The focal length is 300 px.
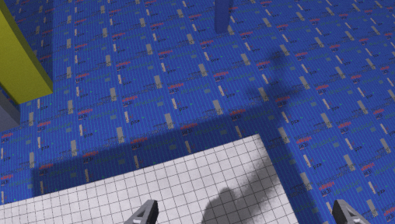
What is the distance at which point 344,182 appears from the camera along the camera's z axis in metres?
1.372

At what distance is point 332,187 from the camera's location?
1.363 metres

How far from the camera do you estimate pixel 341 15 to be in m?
2.015

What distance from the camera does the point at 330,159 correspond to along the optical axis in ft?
4.730

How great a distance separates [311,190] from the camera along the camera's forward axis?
1.365 metres

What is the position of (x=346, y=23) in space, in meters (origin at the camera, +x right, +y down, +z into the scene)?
(1.109, -0.661, 1.969)

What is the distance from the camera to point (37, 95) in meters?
1.699

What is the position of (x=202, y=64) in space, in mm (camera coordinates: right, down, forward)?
(29, -284, 1796)

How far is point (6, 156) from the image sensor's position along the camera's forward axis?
152.3cm

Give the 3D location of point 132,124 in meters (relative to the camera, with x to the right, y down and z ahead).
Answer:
(-0.354, 0.066, 1.605)

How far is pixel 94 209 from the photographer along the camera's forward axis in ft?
1.826

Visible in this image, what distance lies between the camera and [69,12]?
2138 millimetres

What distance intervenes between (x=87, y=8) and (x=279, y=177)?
184.5 cm
